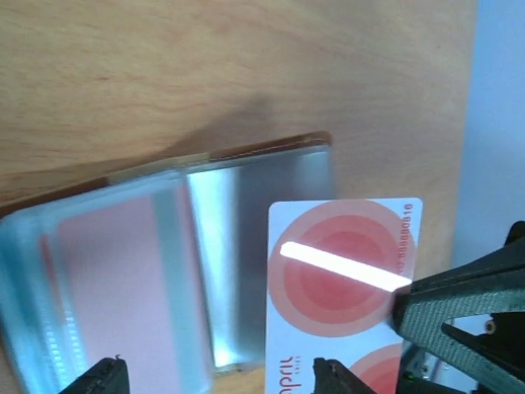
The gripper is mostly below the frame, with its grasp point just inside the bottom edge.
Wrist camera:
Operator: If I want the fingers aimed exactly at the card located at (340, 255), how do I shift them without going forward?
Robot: 4.2 cm to the right; 0.7 cm up
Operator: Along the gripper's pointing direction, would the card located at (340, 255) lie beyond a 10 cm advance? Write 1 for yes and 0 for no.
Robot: 0
